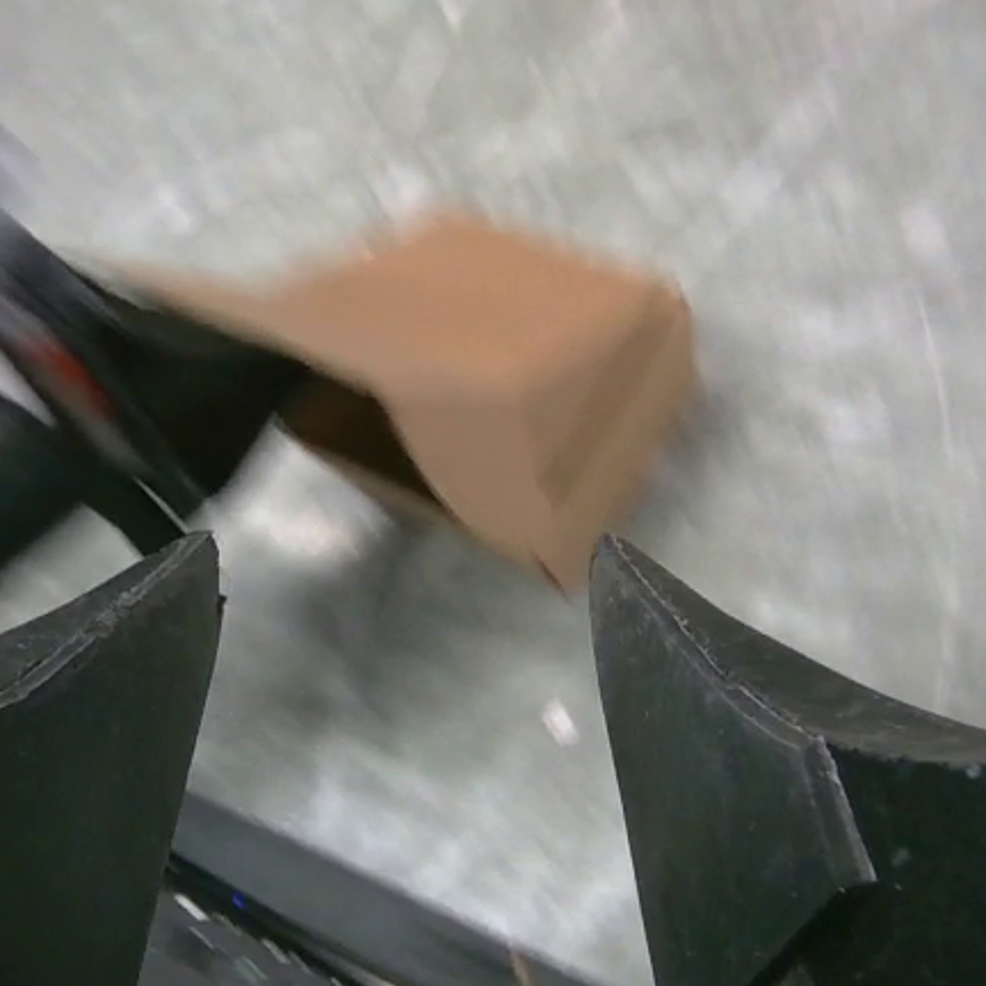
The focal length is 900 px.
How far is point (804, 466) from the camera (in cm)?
32.4
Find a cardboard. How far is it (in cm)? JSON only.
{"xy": [498, 384], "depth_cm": 23.1}
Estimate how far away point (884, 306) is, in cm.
33.9
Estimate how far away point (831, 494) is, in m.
0.318
